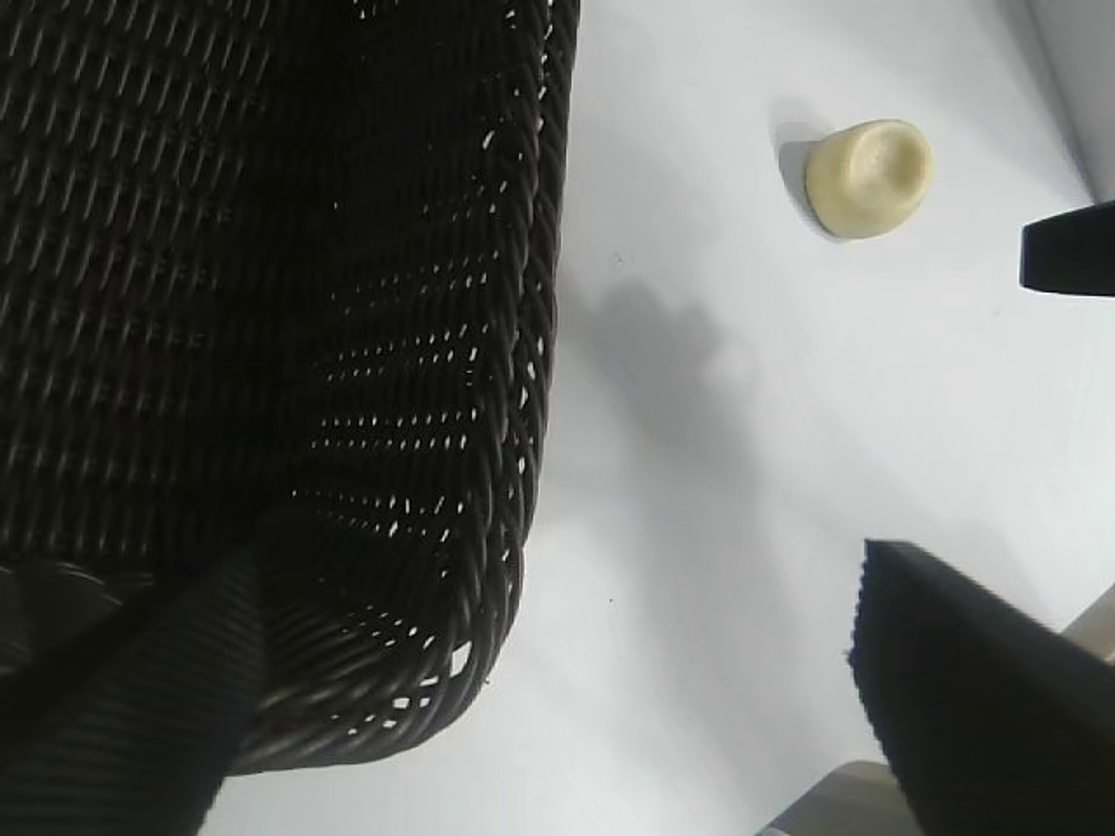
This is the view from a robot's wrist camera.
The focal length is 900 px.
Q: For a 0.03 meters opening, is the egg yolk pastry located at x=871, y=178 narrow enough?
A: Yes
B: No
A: B
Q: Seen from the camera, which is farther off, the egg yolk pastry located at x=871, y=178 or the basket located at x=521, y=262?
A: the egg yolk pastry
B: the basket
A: A
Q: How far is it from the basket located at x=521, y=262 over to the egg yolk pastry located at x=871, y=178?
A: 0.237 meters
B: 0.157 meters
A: A
